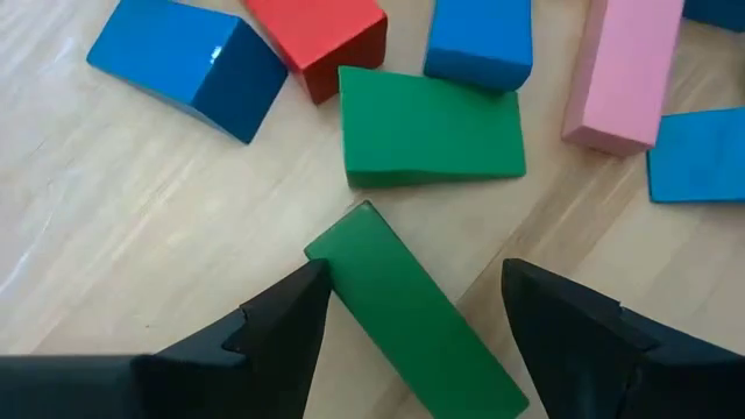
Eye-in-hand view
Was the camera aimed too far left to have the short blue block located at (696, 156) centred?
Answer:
yes
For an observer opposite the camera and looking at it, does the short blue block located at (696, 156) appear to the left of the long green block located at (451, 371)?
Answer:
yes
